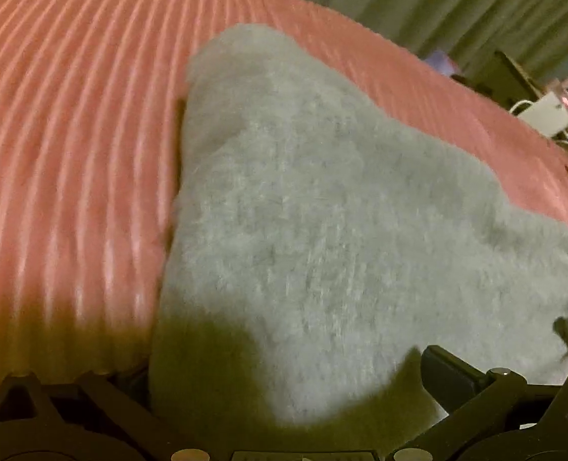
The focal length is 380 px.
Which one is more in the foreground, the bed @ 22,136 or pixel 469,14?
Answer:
the bed @ 22,136
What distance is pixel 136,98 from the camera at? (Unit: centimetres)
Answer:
18 centimetres
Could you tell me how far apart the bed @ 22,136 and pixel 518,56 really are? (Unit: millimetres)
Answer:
1750 millimetres
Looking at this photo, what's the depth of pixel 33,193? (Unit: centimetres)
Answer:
13 centimetres
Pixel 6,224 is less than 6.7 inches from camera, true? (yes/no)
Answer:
yes
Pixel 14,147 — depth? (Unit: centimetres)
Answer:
13 centimetres
